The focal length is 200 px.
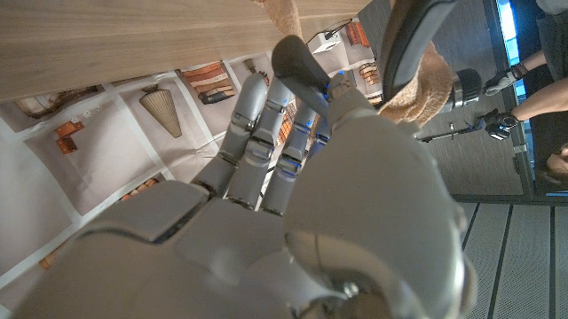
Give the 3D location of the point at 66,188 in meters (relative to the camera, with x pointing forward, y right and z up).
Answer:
(0.426, -0.477, -0.044)

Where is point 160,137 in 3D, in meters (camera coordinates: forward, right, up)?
(0.535, -0.345, 0.071)

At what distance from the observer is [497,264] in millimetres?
1235

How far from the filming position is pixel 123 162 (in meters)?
0.485

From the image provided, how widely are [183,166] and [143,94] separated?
19.1 cm

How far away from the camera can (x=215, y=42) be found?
1.713ft

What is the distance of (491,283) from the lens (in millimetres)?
1159

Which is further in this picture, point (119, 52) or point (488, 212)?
point (488, 212)

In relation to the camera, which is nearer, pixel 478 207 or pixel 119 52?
pixel 119 52

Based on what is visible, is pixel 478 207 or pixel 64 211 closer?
pixel 64 211

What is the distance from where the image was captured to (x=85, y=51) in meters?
0.357

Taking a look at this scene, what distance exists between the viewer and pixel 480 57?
147.9 cm

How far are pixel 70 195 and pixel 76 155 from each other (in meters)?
0.081

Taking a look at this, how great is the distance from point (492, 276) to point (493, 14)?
1.601m

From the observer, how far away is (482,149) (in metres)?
1.576

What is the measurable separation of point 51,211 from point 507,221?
93.53 inches

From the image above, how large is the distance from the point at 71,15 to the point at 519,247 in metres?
2.166

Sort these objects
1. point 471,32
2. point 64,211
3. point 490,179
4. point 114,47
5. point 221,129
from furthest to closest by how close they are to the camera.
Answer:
point 490,179, point 471,32, point 221,129, point 64,211, point 114,47

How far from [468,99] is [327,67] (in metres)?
0.892

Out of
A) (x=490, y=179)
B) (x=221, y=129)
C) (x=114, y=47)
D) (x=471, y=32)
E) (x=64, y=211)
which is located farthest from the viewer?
(x=490, y=179)

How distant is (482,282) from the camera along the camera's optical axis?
1185 mm

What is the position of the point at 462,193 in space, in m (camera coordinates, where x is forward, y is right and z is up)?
(1.800, 1.600, -0.231)

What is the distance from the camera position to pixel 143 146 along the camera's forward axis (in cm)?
51.2
